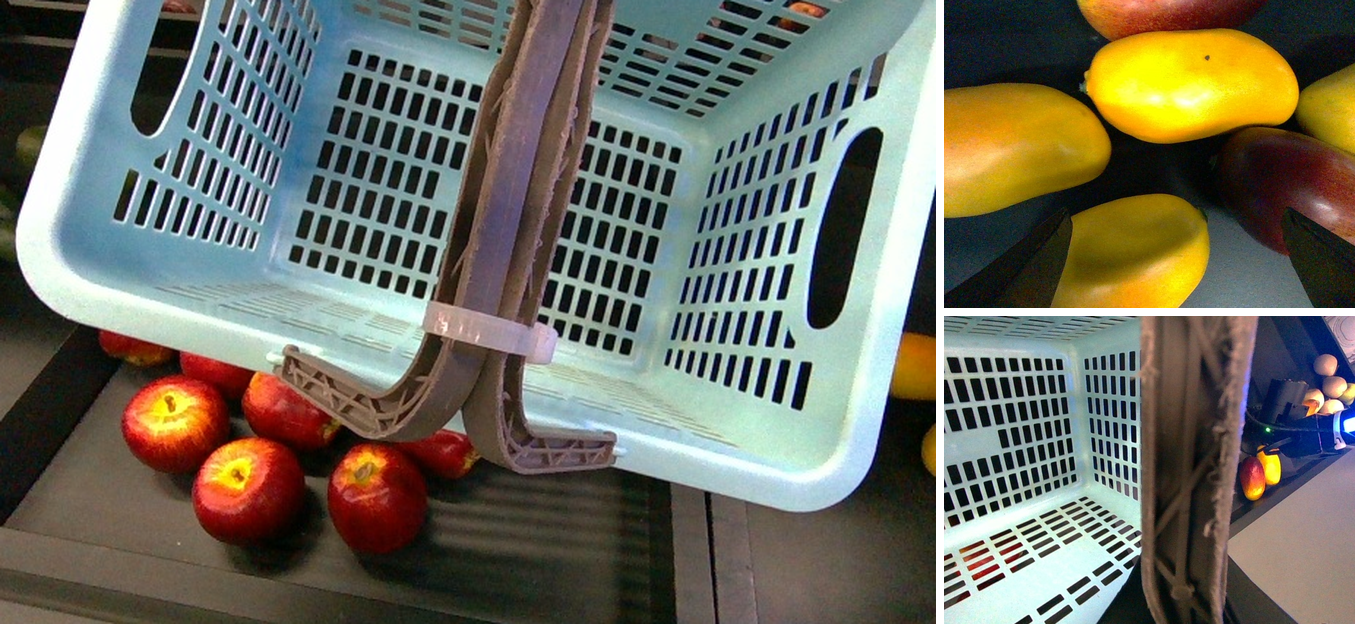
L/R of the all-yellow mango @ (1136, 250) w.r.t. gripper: Left.
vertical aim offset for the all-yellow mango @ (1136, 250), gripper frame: 1.8 cm down.
